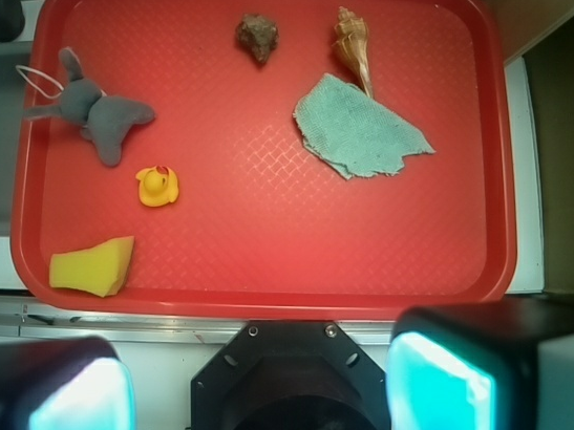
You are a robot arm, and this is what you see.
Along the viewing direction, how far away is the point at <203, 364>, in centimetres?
From the viewpoint of this photo, the point at <203, 364> is 26.8 cm away.
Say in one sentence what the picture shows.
A red tray seen from above holds a gray plush animal, a yellow rubber duck, a yellow sponge-like piece, a teal cloth, a spiral seashell and a brown rock-like object, with parts of a gripper at the bottom edge.
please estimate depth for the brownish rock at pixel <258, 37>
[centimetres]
The distance from the camera to the brownish rock at pixel <258, 37> comes out to 27.0 cm.
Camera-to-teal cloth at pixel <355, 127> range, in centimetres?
Relative to the camera, the teal cloth at pixel <355, 127> sits at a depth of 28.8 cm.
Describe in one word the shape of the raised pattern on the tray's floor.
Diamonds
